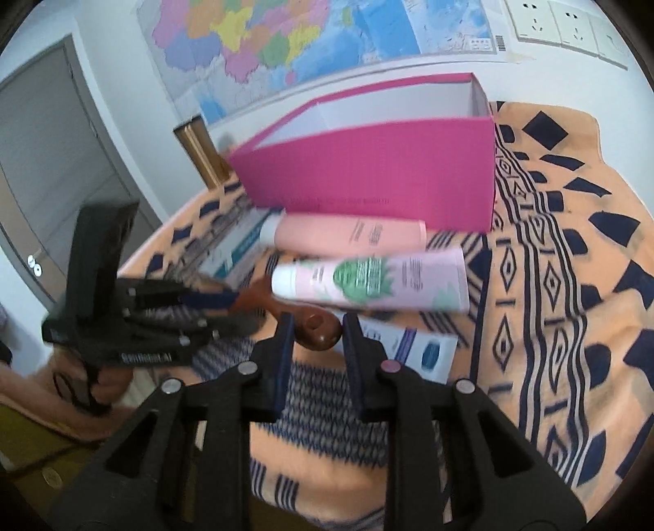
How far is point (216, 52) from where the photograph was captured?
440 mm

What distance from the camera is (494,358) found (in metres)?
0.113

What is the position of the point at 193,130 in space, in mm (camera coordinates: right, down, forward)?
(-291, -299, 492)

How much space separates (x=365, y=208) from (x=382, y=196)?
25 mm

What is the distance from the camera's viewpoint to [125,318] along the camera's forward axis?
137 millimetres

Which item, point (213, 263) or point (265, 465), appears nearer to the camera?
point (265, 465)

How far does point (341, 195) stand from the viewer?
242mm

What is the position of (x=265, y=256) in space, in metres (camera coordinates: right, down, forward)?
(-0.058, -0.001, 0.281)

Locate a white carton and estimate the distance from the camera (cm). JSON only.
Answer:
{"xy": [413, 351], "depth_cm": 13.1}

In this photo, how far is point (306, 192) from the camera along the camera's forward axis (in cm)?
26.3

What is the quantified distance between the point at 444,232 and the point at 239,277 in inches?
8.12

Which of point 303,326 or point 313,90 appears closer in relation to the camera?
point 303,326

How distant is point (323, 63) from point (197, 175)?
27.78 inches

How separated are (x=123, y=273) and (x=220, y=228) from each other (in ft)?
0.938

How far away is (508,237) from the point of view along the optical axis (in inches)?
6.53

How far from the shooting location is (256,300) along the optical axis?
20.4cm

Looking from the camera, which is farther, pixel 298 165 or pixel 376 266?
pixel 298 165

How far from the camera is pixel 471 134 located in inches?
5.26
